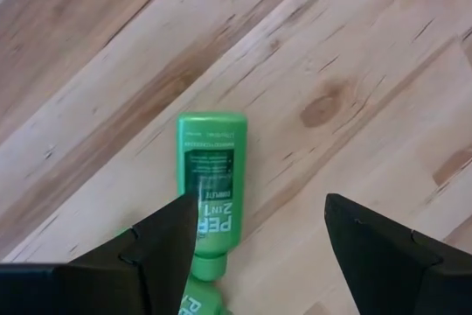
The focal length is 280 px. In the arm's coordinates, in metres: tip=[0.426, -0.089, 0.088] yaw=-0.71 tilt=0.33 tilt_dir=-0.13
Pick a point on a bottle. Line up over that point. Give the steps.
Bottle: pixel (211, 131)
Spot straight below the gripper: (229, 180)
Gap right in the picture ≈ -0.010 m
Gap up in the picture ≈ 0.027 m
Picture right, in the arm's axes = (cos(yaw), sin(yaw)) = (cos(-0.71), sin(-0.71)) = (0.758, -0.652)
Picture up, in the arm's axes = (-sin(yaw), cos(yaw)) = (0.652, 0.758)
Move = gap right × picture right + gap up × picture up = -0.010 × (0.758, -0.652) + 0.027 × (0.652, 0.758) = (0.010, 0.027) m
Target = tip + move = (0.426, -0.089) + (0.010, 0.027) = (0.436, -0.062) m
Distance to move = √(0.010² + 0.027²) = 0.029 m
Lined up already (within 0.02 m)? 0.029 ≥ 0.02, so no
